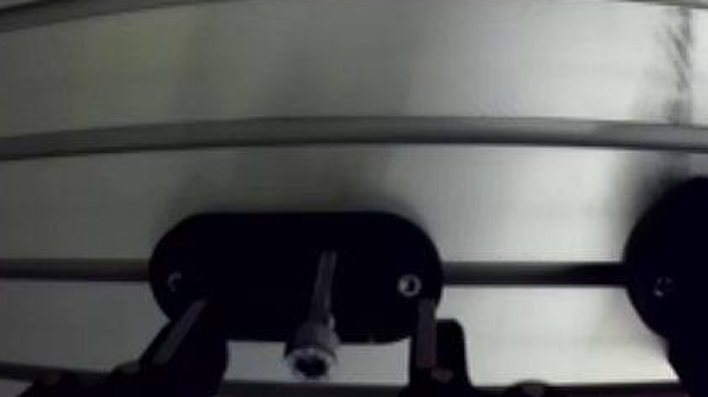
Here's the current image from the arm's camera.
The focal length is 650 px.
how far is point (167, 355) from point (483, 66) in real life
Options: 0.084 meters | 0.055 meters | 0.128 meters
0.128 meters
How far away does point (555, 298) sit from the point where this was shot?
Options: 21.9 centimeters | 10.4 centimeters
21.9 centimeters
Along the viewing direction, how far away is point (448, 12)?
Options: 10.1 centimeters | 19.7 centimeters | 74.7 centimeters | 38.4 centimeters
19.7 centimeters
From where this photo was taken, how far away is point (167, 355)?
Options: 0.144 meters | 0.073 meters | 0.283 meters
0.144 meters
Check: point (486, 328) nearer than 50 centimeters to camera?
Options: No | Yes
Yes
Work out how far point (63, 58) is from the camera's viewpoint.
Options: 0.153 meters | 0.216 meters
0.216 meters
